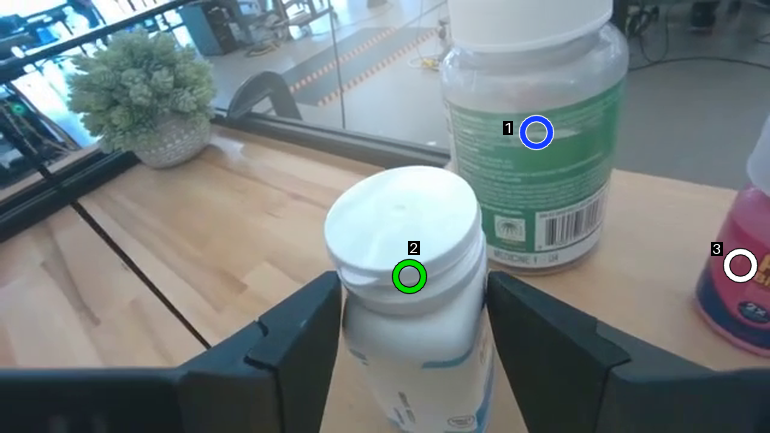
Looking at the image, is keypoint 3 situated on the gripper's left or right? right
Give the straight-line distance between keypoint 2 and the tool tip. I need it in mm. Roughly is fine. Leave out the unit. 25
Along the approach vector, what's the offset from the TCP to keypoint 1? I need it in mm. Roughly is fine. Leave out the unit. 32
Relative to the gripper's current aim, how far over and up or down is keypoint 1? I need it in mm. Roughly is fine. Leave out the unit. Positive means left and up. [-40, 37]
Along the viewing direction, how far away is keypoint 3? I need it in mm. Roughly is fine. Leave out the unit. 121
